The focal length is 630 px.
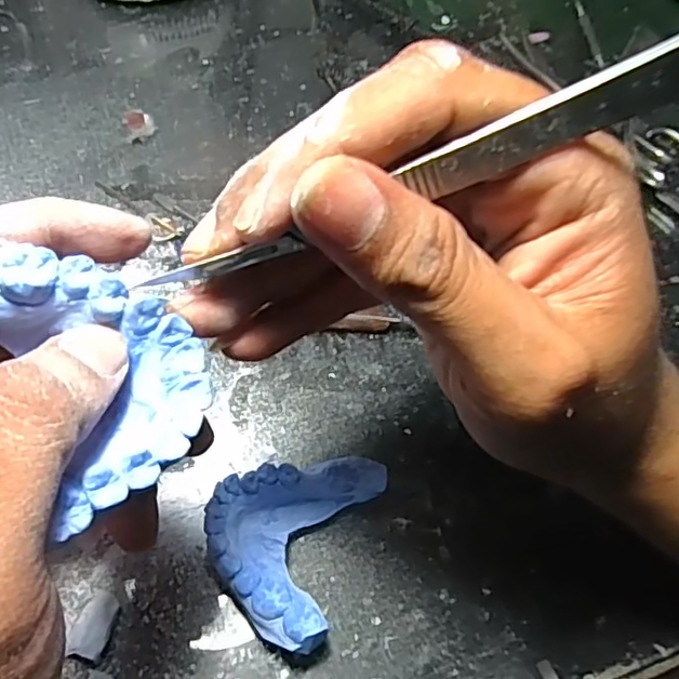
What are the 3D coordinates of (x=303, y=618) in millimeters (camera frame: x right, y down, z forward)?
(-13, 91, 201)

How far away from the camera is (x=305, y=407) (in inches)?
10.51

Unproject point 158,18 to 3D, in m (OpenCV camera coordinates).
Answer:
(-0.121, -0.210, 0.412)

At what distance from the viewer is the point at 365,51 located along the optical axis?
420 mm

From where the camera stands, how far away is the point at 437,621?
22.7cm

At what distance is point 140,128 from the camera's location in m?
0.34

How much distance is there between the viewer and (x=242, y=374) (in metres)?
0.27

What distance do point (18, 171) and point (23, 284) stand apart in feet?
0.75

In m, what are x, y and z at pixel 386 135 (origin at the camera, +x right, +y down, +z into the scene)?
(0.008, -0.039, 0.125)

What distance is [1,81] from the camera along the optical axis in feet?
1.17

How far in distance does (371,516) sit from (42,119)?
28.2 centimetres

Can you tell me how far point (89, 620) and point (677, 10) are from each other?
22.63 inches

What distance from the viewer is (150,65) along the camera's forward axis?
1.264 feet

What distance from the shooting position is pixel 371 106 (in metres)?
0.12

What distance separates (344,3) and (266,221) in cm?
37.7

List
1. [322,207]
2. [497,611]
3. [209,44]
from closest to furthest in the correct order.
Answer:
1. [322,207]
2. [497,611]
3. [209,44]

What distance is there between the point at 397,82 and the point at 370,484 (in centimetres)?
14.6

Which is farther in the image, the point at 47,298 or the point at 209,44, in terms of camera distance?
the point at 209,44

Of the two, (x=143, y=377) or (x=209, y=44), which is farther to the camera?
(x=209, y=44)

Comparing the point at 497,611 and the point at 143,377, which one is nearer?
the point at 143,377

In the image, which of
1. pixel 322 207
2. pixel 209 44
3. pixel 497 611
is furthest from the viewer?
pixel 209 44

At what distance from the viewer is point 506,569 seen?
0.799ft

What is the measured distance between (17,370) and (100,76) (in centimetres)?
31.9
